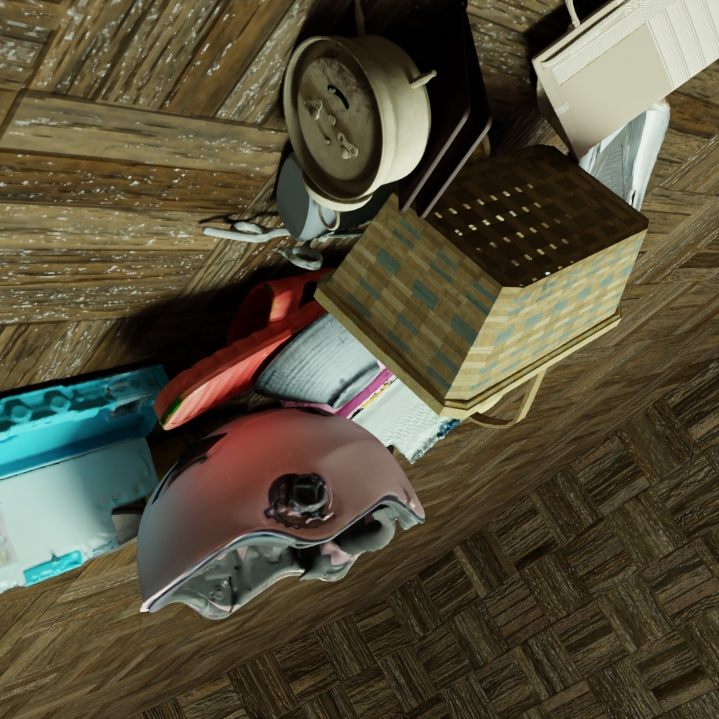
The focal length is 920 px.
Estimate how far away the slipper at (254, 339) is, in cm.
76.9
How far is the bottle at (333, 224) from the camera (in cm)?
66.4
